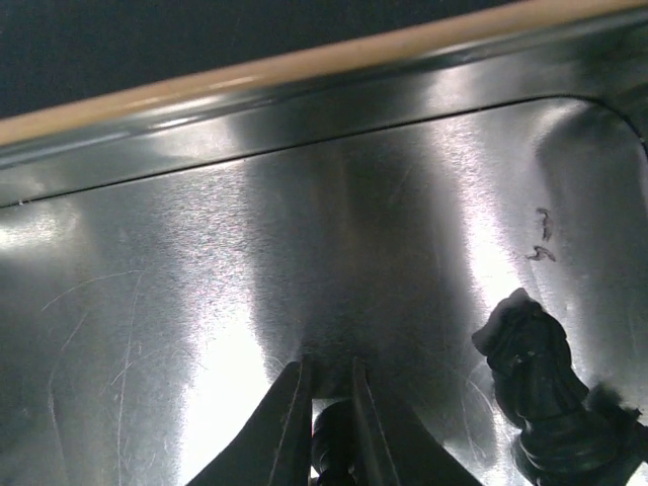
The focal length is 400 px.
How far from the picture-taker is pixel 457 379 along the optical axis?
0.095 meters

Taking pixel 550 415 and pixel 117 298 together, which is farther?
pixel 117 298

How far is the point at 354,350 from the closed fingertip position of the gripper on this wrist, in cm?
0.9

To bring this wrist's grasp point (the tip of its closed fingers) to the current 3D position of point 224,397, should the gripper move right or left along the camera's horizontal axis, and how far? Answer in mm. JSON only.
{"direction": "left", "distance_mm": 28}

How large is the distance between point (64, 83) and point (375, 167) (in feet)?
0.277

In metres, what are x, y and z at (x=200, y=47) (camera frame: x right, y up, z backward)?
(-0.030, 0.049, -0.098)

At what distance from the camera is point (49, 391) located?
110 millimetres

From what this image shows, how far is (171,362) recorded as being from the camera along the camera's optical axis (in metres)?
0.104

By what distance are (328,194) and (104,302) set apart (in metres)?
0.066

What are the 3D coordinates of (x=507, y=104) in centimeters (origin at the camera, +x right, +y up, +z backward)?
(4.1, 3.1, -8.7)

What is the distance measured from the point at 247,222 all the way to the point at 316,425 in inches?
2.09

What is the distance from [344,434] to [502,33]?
86mm

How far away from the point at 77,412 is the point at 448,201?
0.374ft

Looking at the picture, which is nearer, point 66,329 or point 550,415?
point 550,415

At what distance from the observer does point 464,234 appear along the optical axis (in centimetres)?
9.1

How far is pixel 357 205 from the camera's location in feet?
0.306

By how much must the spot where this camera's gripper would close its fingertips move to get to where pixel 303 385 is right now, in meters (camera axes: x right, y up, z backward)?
(-0.006, 0.003, 0.012)

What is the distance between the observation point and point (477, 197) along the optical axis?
9.0 centimetres

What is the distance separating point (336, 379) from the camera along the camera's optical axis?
0.323 feet

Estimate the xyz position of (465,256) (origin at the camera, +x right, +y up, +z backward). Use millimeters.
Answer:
(34, -3, -91)

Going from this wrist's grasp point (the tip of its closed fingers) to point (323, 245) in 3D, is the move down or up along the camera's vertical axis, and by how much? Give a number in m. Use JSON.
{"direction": "up", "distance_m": 0.033}

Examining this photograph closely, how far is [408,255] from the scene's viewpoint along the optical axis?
9.3 centimetres

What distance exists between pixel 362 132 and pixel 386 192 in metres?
0.015

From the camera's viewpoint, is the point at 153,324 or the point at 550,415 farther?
the point at 153,324

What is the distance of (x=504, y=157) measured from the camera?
88mm
